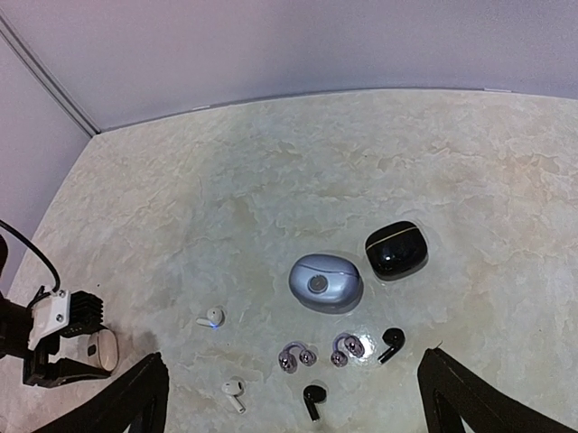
The range from the camera to the white earbud located at 215,316 is 11 inches.
The lateral shift required before the jaws line up with the black stemmed earbud located at 394,337 is 3 inches right.
Measured along the approach axis, the fingertips are short of the black stemmed earbud located at 394,337 by 4 inches.
To line up with the white earbud located at 215,316, the gripper must shift left.
